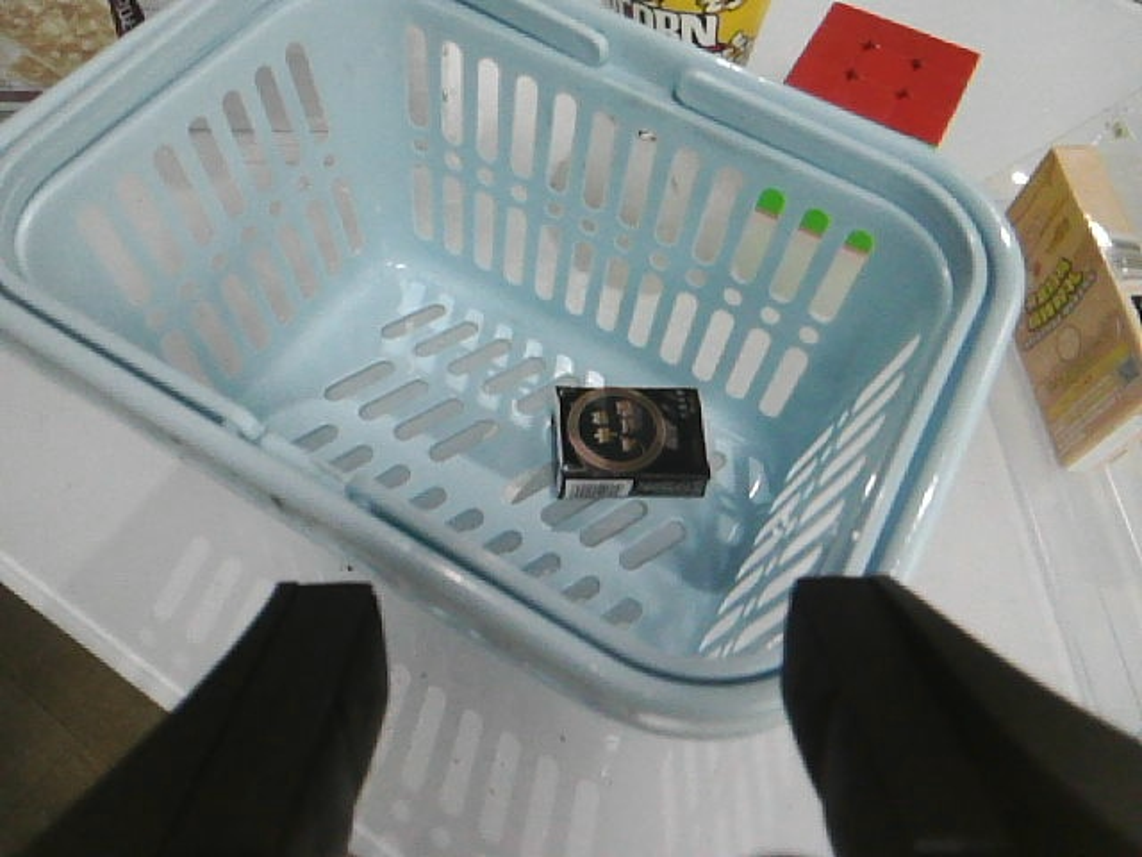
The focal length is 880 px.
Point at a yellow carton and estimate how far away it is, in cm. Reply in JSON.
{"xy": [1080, 304], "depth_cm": 44.4}
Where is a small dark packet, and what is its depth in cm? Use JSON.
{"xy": [628, 440], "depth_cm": 41.8}
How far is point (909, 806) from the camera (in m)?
0.08
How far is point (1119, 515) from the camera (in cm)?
45.7
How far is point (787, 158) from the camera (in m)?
0.33
